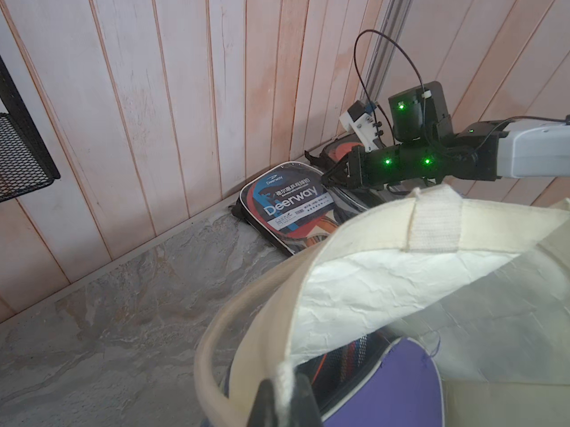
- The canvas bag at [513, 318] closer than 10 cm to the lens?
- no
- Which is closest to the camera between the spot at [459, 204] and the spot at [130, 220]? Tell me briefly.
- The spot at [459, 204], by the look of it.
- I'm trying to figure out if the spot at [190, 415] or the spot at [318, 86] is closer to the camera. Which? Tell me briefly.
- the spot at [190, 415]
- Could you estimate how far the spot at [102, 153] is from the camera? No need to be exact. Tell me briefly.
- Somewhere near 39 cm.
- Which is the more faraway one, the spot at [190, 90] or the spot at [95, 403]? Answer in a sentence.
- The spot at [190, 90] is further away.
